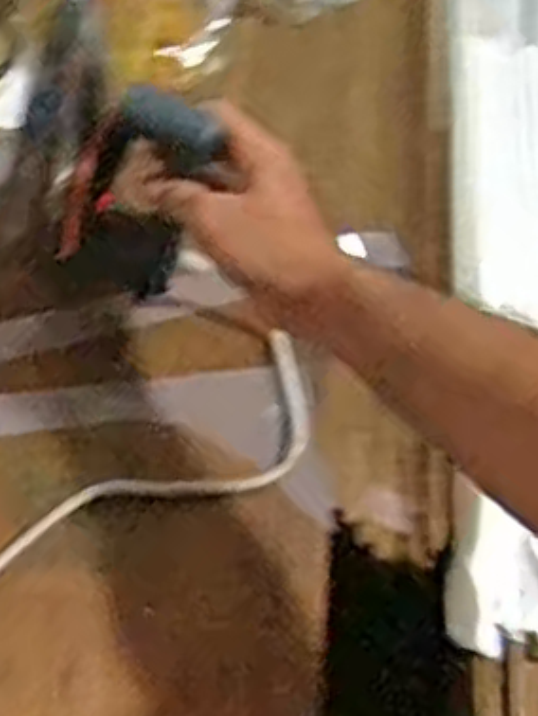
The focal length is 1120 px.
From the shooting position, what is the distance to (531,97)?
858mm

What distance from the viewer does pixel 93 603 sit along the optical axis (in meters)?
0.642

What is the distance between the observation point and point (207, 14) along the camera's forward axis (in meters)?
0.839

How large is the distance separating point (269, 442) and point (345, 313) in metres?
0.193

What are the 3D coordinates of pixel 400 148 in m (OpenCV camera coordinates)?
(0.097, -0.154, 0.826)

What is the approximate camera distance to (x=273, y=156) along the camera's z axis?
0.582 m

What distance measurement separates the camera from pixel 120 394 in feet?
2.344

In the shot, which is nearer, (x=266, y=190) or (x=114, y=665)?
(x=266, y=190)

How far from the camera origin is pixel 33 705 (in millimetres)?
613

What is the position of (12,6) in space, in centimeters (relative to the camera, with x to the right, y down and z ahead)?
(-19.2, -26.3, 80.4)

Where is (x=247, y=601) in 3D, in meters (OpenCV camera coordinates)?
(-0.013, 0.134, 0.650)

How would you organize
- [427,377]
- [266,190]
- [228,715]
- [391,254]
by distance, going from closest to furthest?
[427,377], [266,190], [228,715], [391,254]

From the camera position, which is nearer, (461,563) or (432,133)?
(461,563)

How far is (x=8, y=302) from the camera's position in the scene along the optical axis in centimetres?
72.7

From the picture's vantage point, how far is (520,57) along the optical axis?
883mm

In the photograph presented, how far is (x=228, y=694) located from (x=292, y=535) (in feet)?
0.302

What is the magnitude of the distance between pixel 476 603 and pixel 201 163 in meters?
0.284

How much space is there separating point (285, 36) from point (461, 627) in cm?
50.9

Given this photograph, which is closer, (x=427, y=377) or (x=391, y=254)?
(x=427, y=377)

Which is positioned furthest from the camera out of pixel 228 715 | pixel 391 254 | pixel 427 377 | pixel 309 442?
pixel 391 254

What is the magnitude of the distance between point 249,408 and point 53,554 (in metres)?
0.149

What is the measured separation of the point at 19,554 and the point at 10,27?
0.397 meters

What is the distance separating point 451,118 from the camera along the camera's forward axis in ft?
2.734
